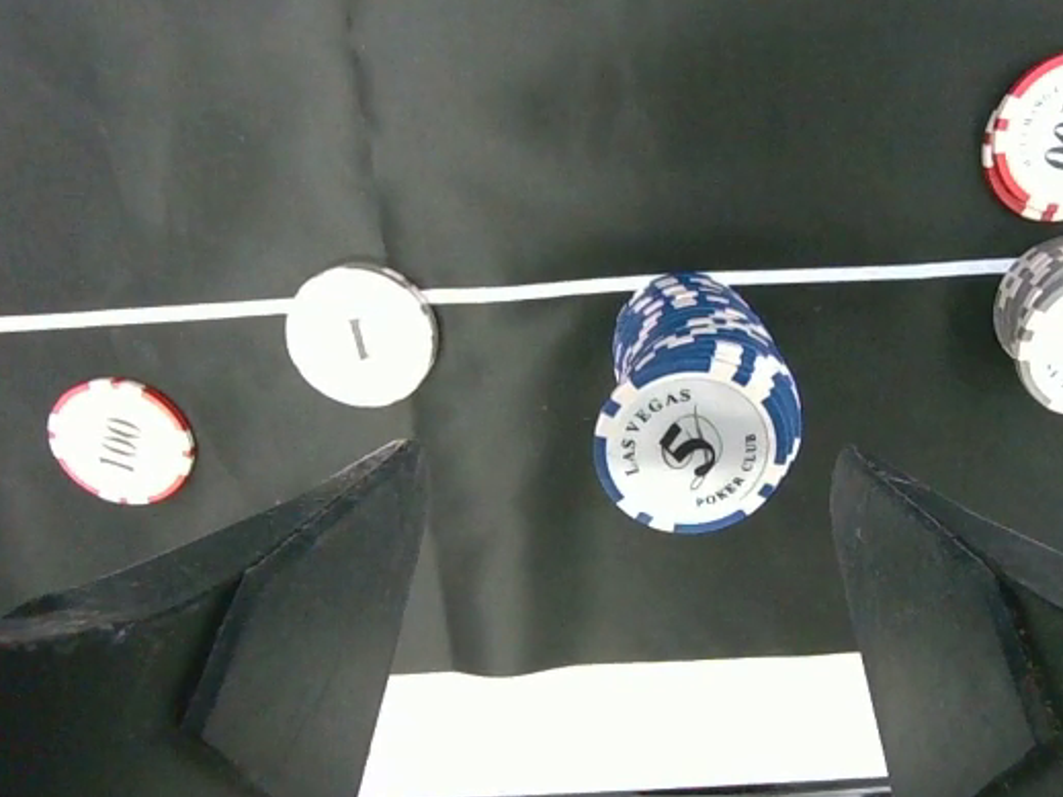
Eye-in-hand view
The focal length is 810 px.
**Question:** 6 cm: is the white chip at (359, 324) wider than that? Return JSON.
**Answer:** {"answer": false}

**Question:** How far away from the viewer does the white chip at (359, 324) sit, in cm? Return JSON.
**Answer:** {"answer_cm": 21.6}

